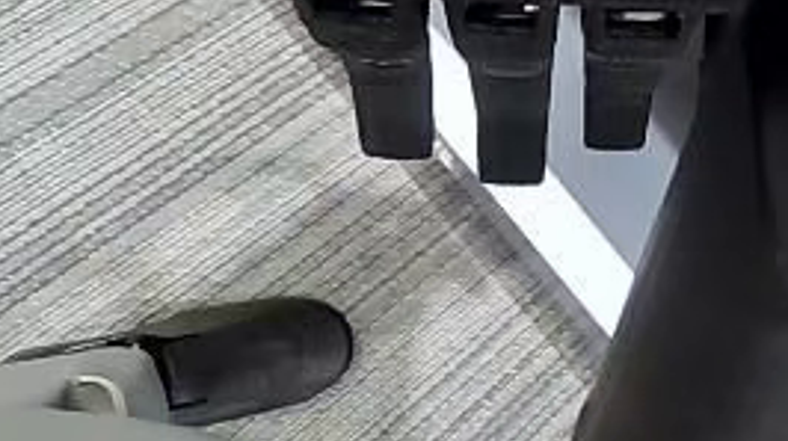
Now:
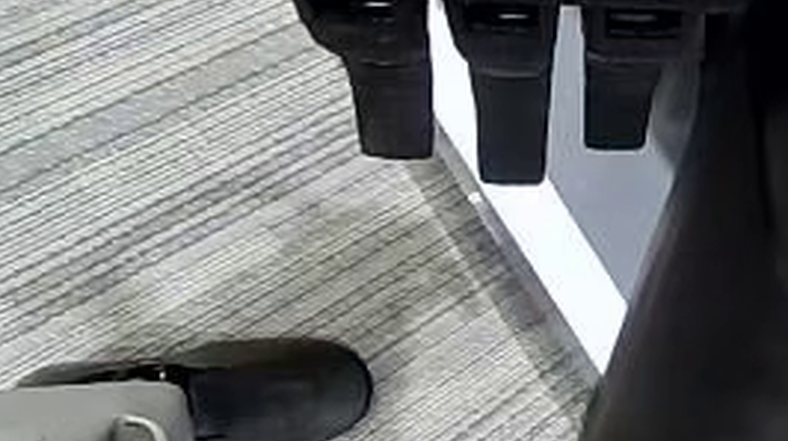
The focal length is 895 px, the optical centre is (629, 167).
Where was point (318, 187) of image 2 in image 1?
[271, 145]
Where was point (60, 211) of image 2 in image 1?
[8, 196]
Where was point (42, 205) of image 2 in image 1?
out of view
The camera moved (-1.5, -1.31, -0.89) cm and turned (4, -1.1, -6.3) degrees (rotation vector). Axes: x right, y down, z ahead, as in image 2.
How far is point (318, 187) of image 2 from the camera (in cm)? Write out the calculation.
In image 1: (271, 145)
Lens distortion: small
Without the rotation = (271, 145) rotated by (-4, 1.1, 6.3) degrees = (292, 169)
Shift in x = 292 - 318 = -26 px
Pixels from centre = 292 - 629 = -337 px
Depth = (focal length · move right - pixels from centre · move ahead) / shift = (895 · (-1.5) - (-337) · (-0.89)) / (-26) = (-1342.5 - 299.93) / (-26) = -1642.43 / (-26) = 63.2 cm
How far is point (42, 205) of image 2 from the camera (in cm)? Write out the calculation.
In image 1: out of view, so can't triangulate
Estimated depth ≈ 58.2 cm
